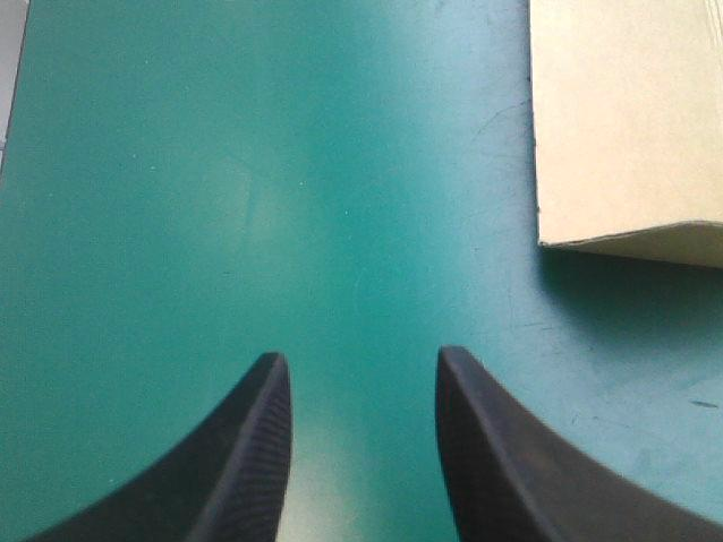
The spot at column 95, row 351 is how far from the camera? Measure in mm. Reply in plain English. Seen from the camera, the spot at column 95, row 351 lies at a depth of 321 mm.
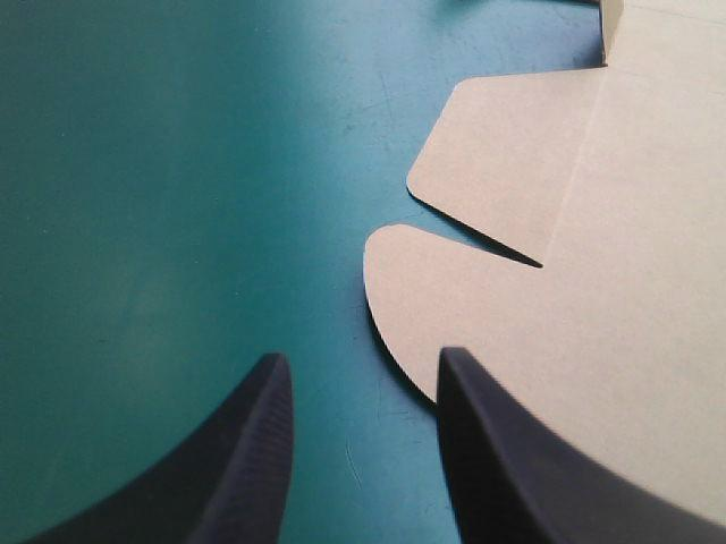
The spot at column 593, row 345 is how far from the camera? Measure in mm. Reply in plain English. Seen from the camera, the spot at column 593, row 345 lies at a depth of 286 mm.
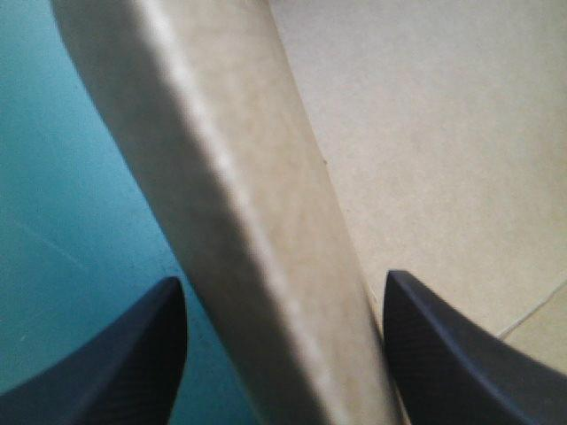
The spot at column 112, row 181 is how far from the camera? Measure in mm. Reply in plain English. Seen from the camera, the spot at column 112, row 181 lies at a depth of 338 mm.
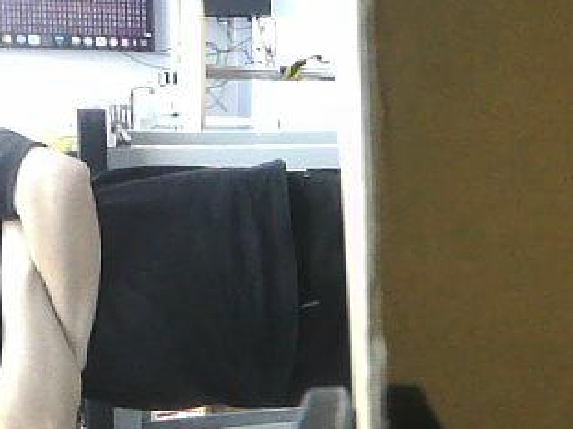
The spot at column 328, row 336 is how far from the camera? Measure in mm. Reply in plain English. Seen from the camera, the spot at column 328, row 336 lies at a depth of 1205 mm.
